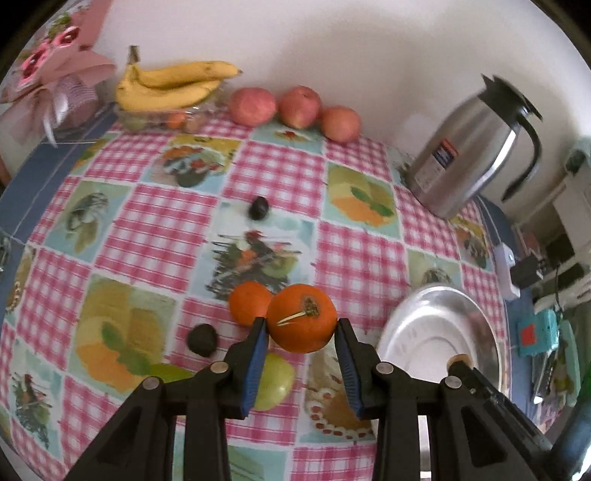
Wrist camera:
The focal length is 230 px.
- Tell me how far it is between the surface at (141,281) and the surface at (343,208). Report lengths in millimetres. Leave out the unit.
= 255
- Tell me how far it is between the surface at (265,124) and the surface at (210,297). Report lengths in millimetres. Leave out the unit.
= 311
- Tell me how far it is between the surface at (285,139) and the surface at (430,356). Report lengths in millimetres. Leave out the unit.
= 375
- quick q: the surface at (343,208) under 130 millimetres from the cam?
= No.
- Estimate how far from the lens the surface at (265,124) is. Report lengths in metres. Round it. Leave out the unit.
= 0.37
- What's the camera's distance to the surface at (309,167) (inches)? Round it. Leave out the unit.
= 13
